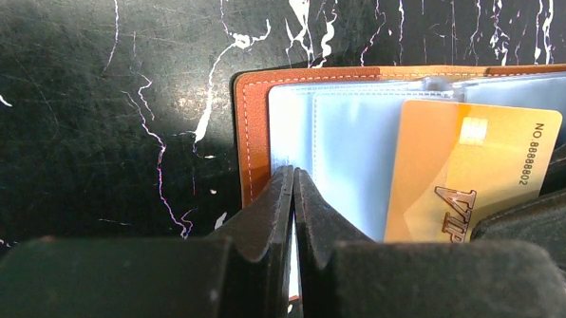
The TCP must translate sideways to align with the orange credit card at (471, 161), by 6.5 centimeters right.
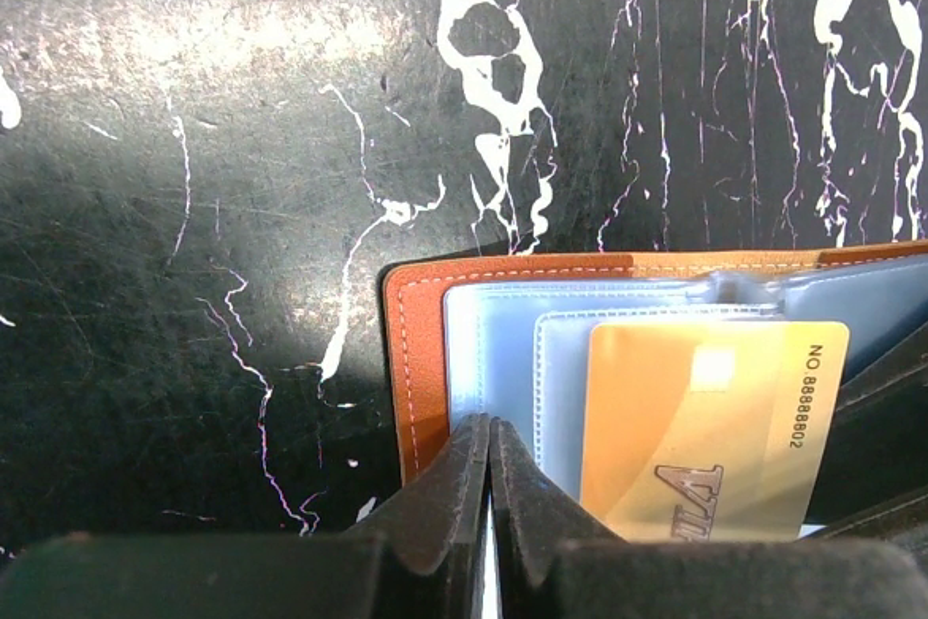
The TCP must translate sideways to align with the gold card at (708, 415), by 5.0 centimeters right.
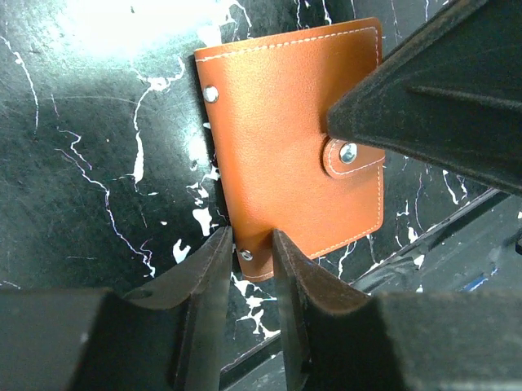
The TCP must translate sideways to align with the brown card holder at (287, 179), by 1.6 centimeters right.
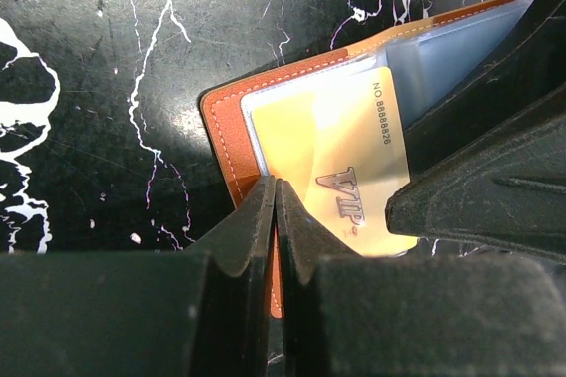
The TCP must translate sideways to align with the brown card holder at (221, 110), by 1.8 centimeters left.
